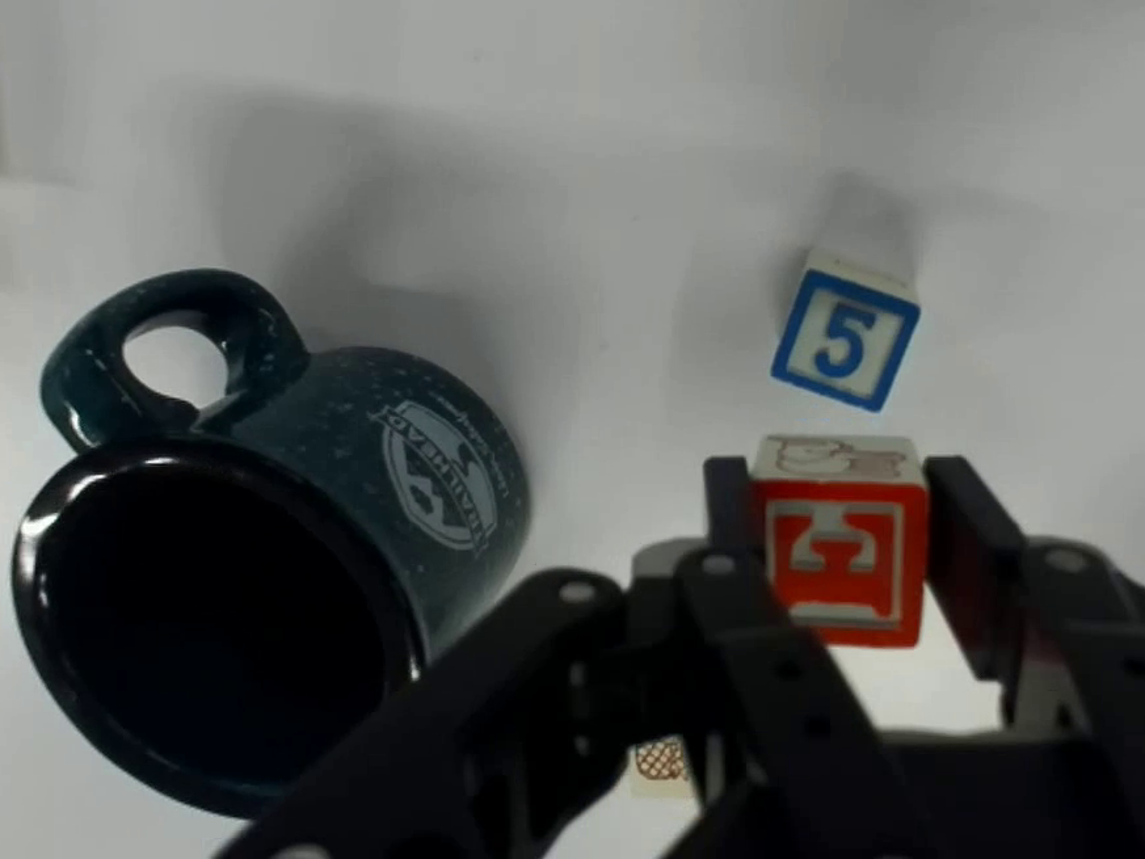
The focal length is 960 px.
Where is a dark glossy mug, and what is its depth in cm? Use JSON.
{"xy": [269, 542], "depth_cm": 22.8}
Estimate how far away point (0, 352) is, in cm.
32.3
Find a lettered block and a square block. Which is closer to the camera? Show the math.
Lettered block: at (840, 493), depth ~ 16.1 cm
Square block: at (851, 323), depth ~ 23.3 cm
Comparison: 16.1 < 23.3
Closer: lettered block
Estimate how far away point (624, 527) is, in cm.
30.0
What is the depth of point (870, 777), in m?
0.080
